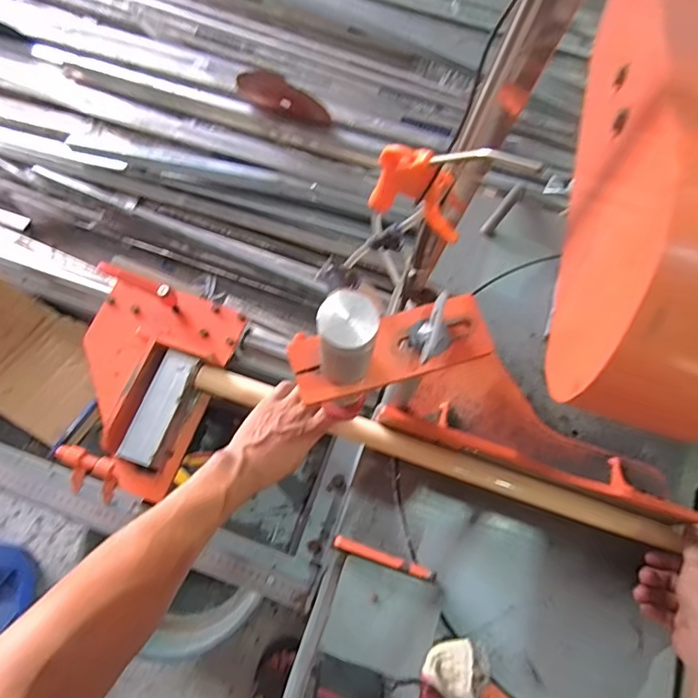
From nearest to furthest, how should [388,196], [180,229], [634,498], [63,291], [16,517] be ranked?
[388,196], [634,498], [63,291], [16,517], [180,229]

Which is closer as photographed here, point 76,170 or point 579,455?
point 579,455

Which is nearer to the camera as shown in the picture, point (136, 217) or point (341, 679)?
point (341, 679)

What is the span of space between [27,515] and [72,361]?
0.785 m

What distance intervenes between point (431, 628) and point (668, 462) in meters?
0.334

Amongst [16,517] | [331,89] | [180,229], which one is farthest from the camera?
[331,89]

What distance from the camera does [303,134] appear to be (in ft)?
4.742

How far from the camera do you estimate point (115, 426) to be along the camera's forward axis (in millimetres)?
542

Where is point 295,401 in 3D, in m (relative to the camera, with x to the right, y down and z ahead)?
(-0.060, 0.058, 0.559)

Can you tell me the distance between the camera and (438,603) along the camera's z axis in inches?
19.68

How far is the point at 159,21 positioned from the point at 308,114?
691 mm

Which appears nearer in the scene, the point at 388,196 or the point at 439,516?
the point at 388,196

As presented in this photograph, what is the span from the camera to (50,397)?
26.86 inches

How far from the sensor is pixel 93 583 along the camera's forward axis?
340 mm

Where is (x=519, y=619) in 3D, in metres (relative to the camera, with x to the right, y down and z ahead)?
(0.180, 0.285, 0.531)

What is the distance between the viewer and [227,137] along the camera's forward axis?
4.809 ft

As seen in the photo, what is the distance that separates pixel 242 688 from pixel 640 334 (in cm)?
124.8

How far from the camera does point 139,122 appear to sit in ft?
4.881

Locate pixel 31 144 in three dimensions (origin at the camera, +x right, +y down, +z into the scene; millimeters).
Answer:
(-943, -609, 1499)

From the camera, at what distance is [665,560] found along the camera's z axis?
0.525m

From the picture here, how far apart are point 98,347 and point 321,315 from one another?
1.420 ft

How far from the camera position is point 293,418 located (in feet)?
1.768

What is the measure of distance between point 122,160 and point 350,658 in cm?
146.6
